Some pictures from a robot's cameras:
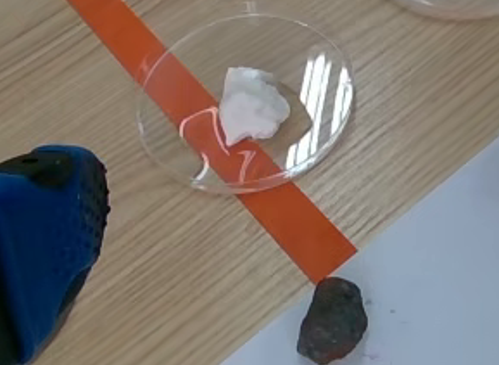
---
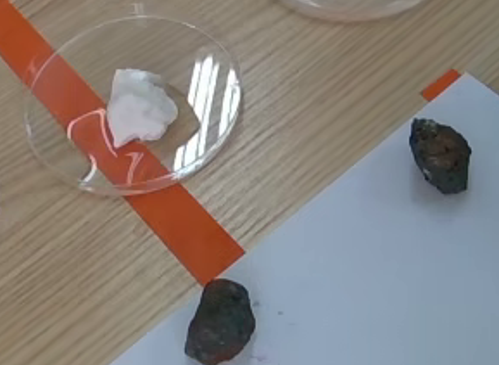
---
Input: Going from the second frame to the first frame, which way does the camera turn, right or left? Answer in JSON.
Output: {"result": "left"}
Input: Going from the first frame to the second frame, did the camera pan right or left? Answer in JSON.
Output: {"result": "right"}
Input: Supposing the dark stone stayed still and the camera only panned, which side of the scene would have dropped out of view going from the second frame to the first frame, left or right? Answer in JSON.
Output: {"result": "right"}
